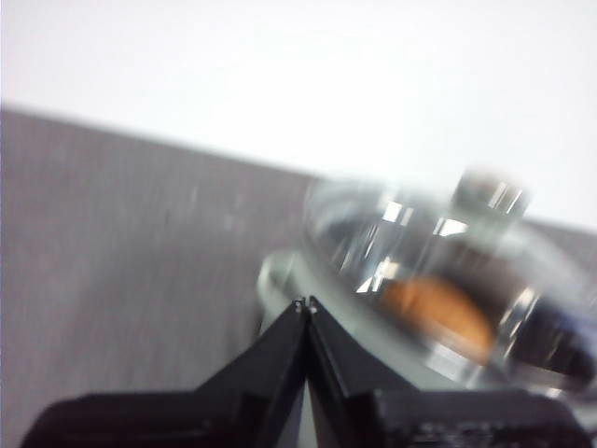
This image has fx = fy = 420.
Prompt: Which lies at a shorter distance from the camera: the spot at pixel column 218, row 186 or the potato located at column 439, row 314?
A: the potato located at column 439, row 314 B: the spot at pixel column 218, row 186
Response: A

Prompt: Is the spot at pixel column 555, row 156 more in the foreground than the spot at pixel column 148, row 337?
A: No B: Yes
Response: A

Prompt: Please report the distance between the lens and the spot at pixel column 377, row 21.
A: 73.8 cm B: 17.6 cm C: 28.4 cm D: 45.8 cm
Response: A

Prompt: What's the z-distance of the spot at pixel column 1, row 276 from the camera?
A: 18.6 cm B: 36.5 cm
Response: B

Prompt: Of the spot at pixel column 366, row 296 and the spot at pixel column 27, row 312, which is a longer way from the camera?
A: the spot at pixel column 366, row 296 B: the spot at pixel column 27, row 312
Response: B

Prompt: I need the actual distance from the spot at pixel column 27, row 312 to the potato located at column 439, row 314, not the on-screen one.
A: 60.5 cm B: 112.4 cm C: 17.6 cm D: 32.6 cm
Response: D

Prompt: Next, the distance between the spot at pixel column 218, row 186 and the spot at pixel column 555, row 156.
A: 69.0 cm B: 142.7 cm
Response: A

